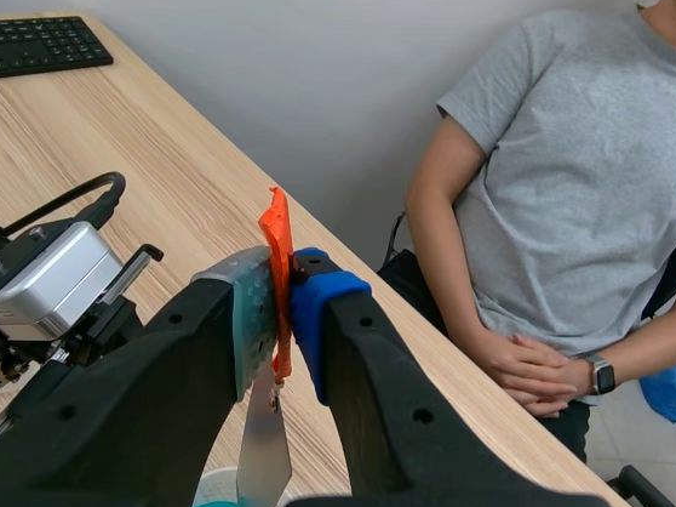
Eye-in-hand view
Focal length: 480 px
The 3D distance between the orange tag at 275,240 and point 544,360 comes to 679 millimetres.
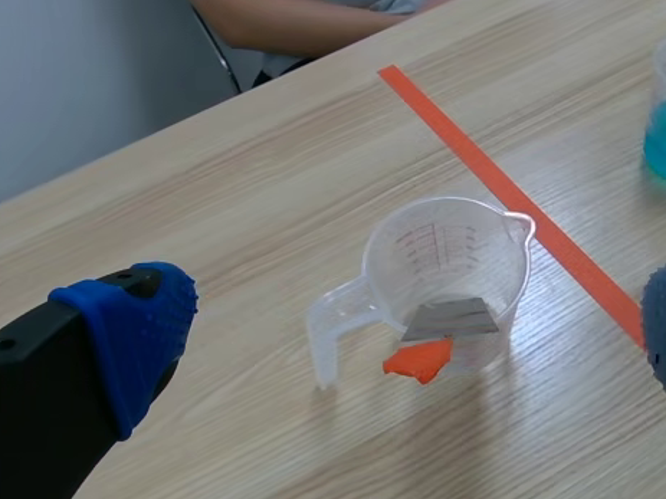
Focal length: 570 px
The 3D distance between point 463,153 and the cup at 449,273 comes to 145 millimetres.
